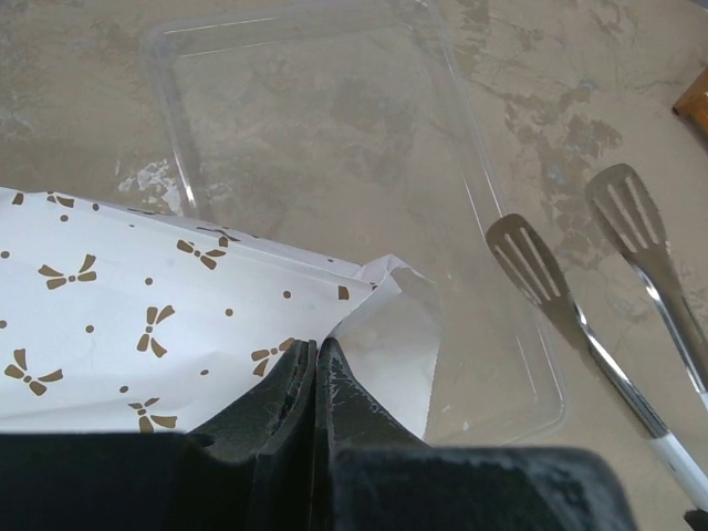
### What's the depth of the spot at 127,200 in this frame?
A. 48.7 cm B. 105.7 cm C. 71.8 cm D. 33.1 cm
D.

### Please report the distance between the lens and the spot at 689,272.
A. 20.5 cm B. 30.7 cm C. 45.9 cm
C.

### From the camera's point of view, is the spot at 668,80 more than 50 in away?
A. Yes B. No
B.

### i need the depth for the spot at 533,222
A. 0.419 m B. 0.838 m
A.

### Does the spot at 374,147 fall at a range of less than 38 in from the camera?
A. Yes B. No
A.

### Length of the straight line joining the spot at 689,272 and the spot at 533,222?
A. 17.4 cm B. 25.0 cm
A.

